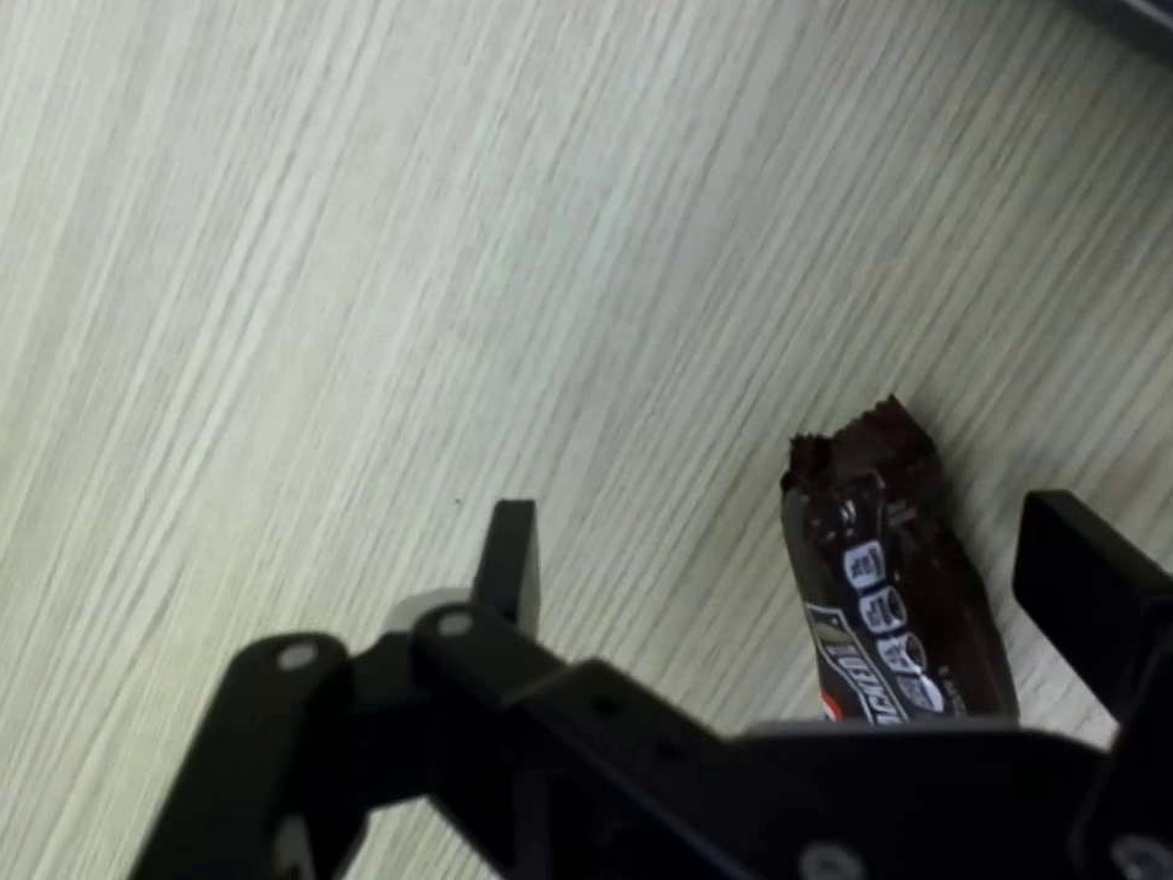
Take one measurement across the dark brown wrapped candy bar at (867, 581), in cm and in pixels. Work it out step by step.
Actual size ≈ 3.3 cm
Endpoints: (801, 600), (968, 553)
Apparent size = sqrt((968 - 801)^2 + (600 - 553)^2) = 173 px
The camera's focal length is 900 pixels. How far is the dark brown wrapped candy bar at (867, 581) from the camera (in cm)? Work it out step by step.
Depth = focal length * actual size / apparent size = 900 * 3.3 / 173 = 17.2 cm
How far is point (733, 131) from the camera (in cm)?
18.6
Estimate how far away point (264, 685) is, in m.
0.102
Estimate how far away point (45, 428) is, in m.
0.253
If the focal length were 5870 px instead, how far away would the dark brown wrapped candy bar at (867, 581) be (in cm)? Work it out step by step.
Depth = focal length * actual size / apparent size = 5870 * 3.3 / 173 = 112.0 cm
